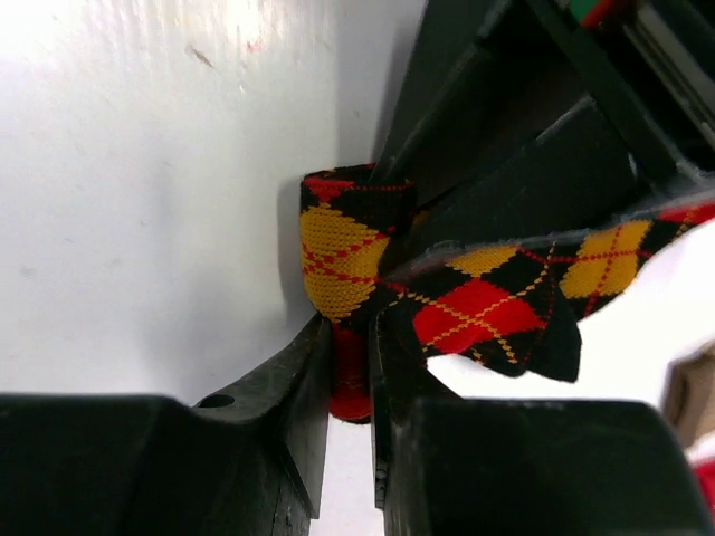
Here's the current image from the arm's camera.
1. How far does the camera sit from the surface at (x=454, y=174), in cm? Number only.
13.6
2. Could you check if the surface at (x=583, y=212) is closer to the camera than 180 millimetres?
Yes.
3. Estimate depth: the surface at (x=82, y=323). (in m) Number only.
0.125
